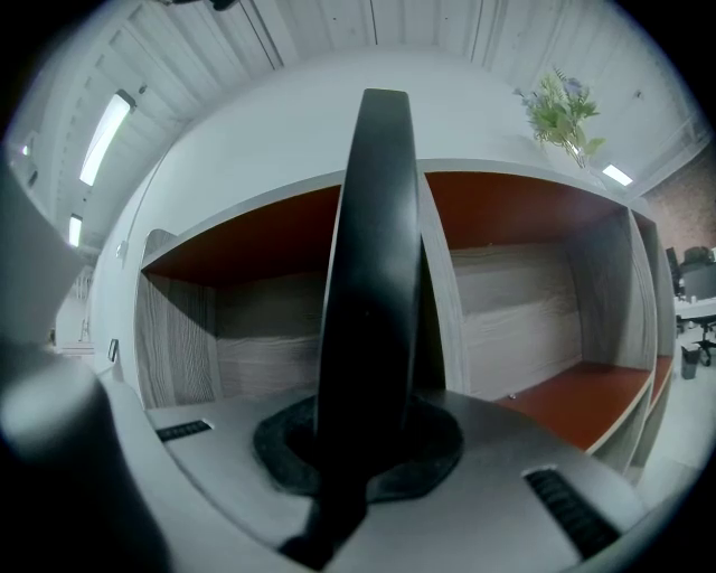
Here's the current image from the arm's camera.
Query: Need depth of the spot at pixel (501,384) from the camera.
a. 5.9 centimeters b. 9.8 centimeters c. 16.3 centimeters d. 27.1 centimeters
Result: c
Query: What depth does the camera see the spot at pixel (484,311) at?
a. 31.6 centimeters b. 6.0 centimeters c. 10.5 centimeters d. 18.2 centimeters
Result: d
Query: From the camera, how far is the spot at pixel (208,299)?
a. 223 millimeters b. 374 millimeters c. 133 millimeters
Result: a
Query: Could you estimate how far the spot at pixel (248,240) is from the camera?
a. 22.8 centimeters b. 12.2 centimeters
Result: b
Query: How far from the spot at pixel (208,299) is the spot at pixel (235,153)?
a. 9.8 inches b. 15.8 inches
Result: b
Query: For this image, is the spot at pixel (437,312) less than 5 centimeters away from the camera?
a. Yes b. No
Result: b
